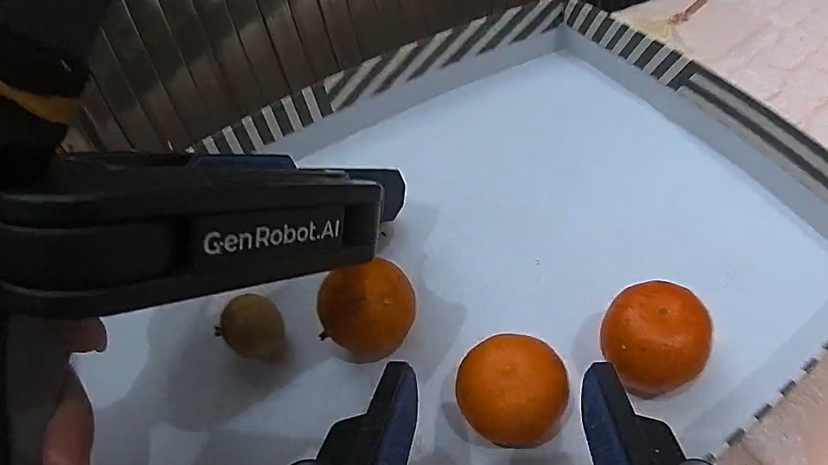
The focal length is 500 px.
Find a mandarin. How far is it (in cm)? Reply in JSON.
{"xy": [512, 390], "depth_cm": 12.9}
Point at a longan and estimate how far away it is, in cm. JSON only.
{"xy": [252, 326], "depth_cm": 15.8}
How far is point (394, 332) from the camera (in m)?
0.15
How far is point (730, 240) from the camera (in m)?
0.18
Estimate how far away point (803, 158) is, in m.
0.17
